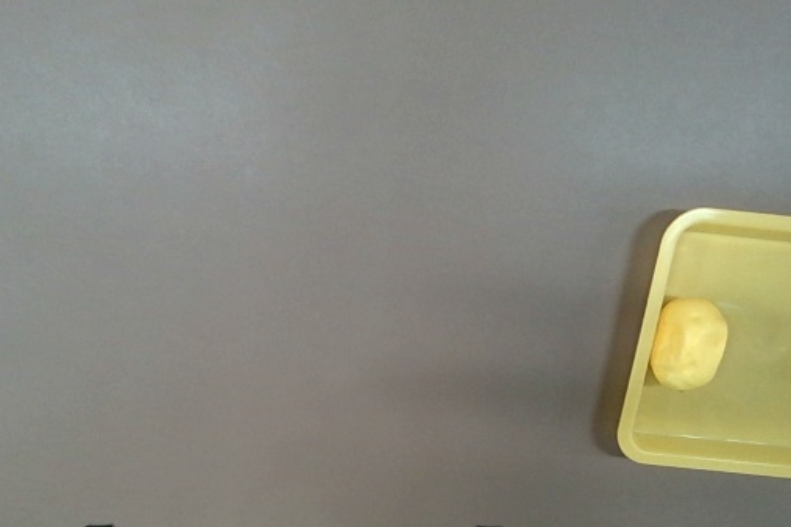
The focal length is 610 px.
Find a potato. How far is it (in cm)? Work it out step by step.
Location: (688, 343)
Endpoints: (678, 389), (700, 299)
Span in the image = sqrt((700 - 678)^2 + (389 - 299)^2) = 93 px
True span ≈ 8.8 cm
Depth = focal length * true span / span in the image = 610 * 8.8 / 93 = 57.7 cm
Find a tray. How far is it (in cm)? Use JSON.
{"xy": [751, 427], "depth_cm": 62.8}
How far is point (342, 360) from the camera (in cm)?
62.3
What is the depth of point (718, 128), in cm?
55.9
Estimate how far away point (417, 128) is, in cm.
56.9
